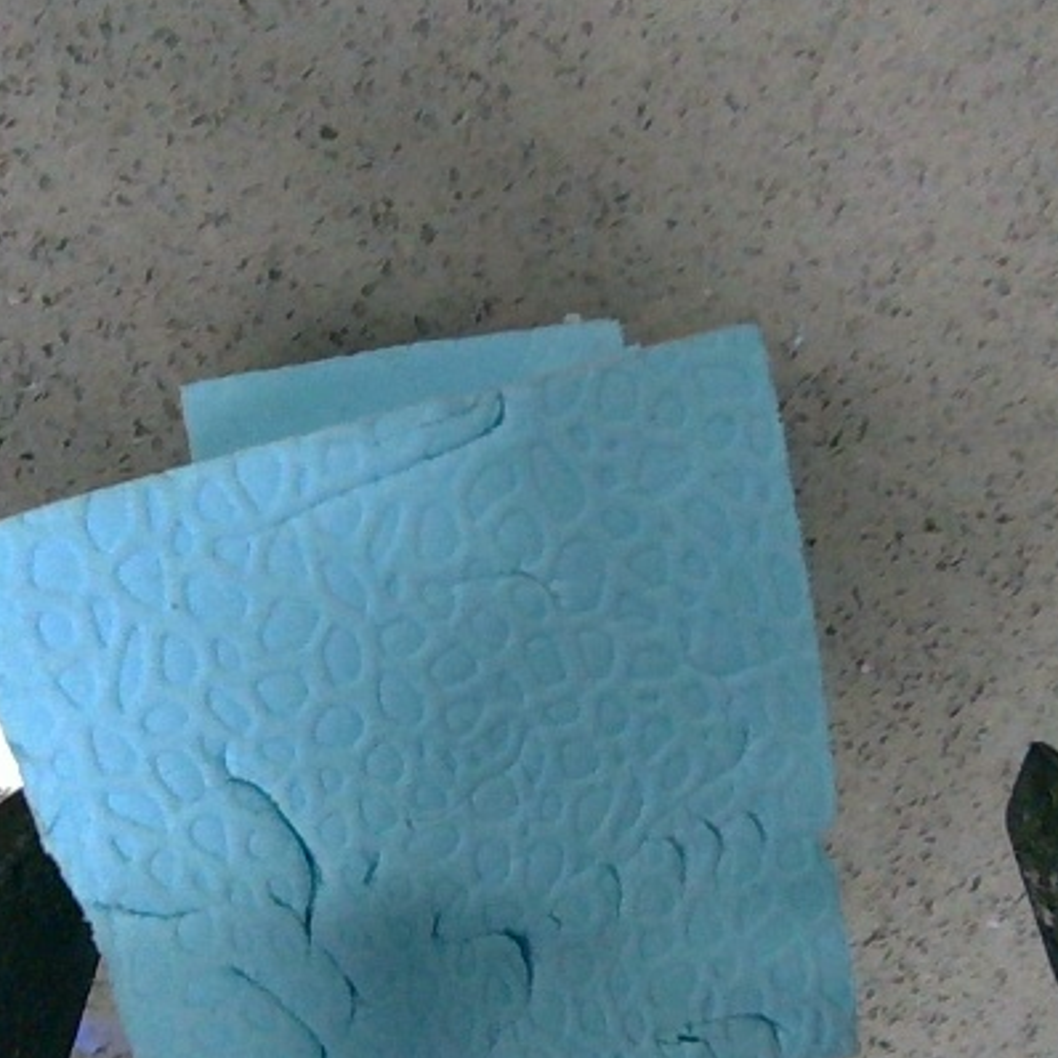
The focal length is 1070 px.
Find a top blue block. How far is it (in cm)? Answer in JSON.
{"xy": [437, 764], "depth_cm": 7.8}
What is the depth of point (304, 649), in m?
0.07
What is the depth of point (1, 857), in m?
0.08
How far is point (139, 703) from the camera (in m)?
0.07
